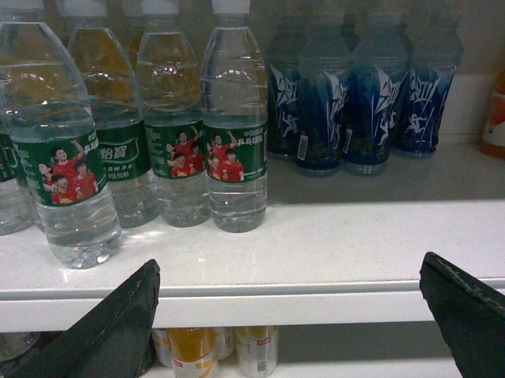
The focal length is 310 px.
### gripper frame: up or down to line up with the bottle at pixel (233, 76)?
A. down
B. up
B.

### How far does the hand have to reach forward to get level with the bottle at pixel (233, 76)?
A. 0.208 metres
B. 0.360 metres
A.

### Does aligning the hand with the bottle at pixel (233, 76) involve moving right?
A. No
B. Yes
A.

